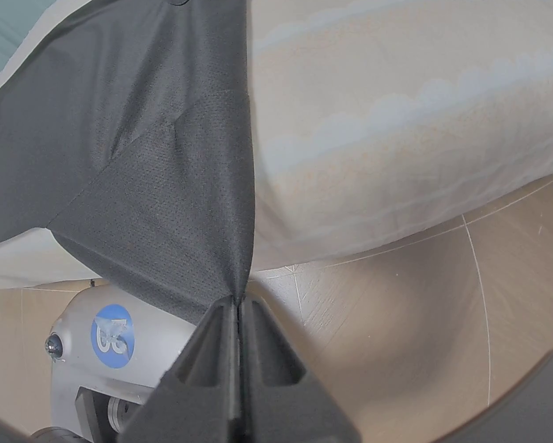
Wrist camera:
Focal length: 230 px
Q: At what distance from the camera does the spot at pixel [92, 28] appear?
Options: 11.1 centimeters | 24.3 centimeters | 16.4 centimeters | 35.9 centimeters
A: 16.4 centimeters
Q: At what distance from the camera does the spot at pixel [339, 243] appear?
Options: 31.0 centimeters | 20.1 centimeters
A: 20.1 centimeters
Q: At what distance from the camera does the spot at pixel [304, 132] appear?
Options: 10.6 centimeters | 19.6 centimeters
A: 10.6 centimeters
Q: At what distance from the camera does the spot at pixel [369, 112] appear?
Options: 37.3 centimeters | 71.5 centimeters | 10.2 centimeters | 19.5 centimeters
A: 10.2 centimeters
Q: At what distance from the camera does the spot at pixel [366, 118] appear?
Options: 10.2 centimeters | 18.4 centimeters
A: 10.2 centimeters
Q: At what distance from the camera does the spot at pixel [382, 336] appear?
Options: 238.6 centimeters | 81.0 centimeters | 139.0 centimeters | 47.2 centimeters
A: 47.2 centimeters
